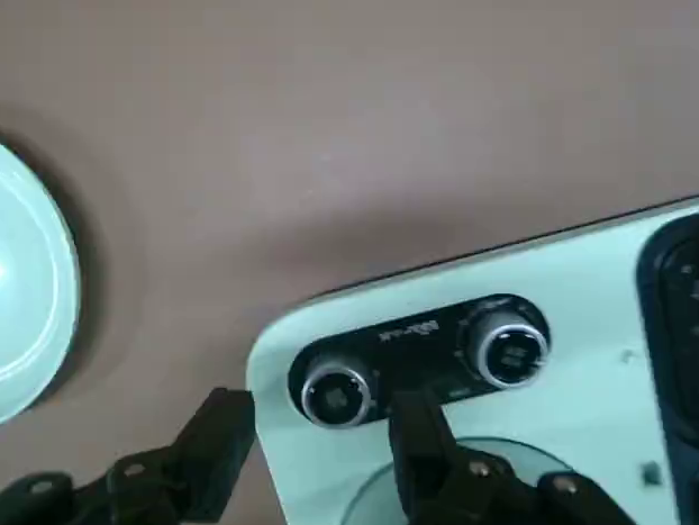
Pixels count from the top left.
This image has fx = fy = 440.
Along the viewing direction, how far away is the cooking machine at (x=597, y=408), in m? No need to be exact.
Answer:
The camera is 0.22 m from the cooking machine at (x=597, y=408).
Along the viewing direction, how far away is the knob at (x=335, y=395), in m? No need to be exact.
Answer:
The camera is 0.20 m from the knob at (x=335, y=395).
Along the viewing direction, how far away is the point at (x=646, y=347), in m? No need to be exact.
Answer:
The camera is 0.22 m from the point at (x=646, y=347).
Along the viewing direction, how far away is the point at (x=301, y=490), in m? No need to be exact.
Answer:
The camera is 0.23 m from the point at (x=301, y=490).
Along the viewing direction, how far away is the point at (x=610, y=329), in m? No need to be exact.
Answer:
The camera is 0.21 m from the point at (x=610, y=329).
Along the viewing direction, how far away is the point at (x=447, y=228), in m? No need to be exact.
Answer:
The camera is 0.27 m from the point at (x=447, y=228).
